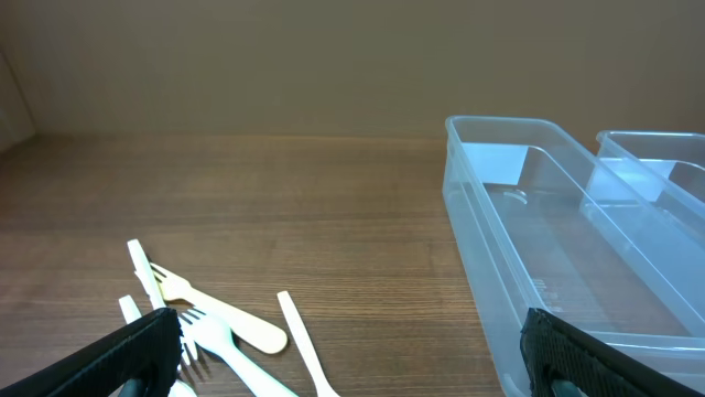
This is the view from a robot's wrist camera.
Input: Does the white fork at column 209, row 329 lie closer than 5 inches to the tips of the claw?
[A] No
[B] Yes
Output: A
